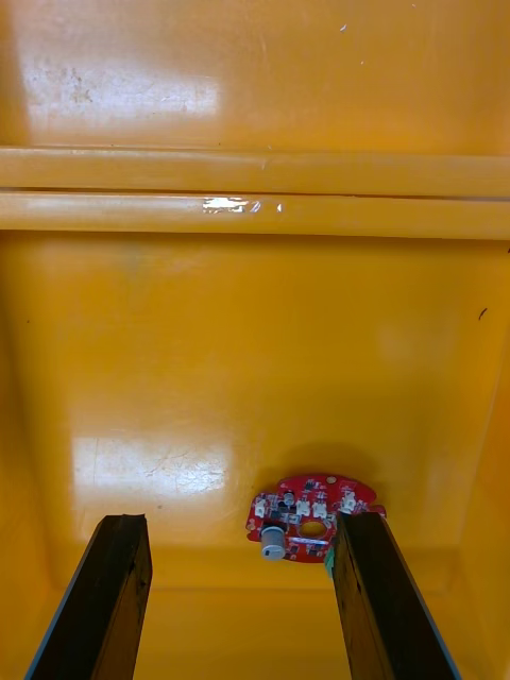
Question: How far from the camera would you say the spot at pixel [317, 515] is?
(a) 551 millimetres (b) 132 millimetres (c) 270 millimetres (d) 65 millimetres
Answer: c

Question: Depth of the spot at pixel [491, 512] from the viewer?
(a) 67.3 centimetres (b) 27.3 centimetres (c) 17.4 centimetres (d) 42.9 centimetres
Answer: b

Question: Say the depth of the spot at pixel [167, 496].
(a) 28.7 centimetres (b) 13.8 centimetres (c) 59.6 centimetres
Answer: a

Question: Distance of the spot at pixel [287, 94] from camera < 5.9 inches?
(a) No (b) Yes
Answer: a

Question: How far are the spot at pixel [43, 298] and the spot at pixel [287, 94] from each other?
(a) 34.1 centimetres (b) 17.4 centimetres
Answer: b

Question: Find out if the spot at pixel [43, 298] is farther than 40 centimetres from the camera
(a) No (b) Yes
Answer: a

